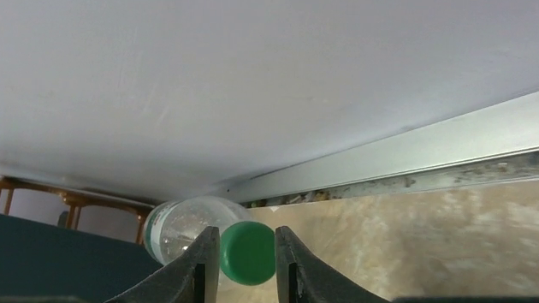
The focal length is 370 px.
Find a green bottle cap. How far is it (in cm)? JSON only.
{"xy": [247, 238], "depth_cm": 17.8}
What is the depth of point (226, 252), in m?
0.177
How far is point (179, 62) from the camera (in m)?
0.133
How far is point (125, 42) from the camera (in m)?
0.124
